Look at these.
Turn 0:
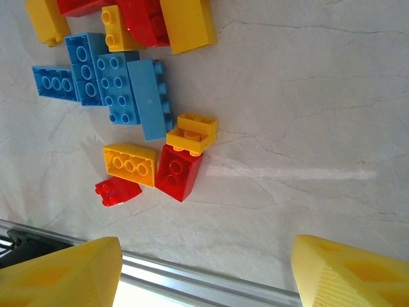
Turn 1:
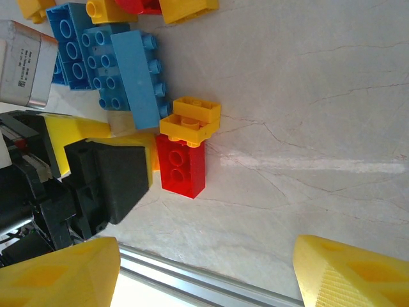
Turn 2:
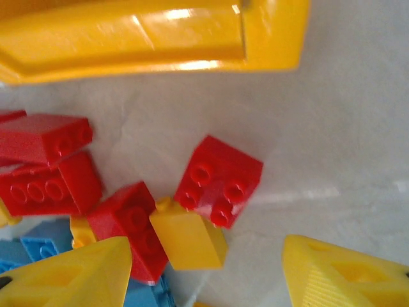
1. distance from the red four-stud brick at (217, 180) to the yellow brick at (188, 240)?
5 cm.
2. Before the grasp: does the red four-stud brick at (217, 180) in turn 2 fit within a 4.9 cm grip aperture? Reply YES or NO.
YES.
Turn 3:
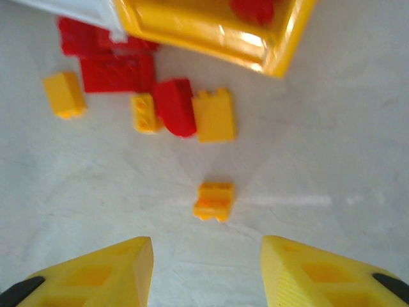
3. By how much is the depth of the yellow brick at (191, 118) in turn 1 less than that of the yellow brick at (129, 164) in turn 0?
8 cm.
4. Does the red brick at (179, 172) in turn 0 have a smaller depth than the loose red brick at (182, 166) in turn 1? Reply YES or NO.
NO.
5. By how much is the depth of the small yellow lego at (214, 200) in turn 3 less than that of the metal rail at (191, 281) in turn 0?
9 cm.
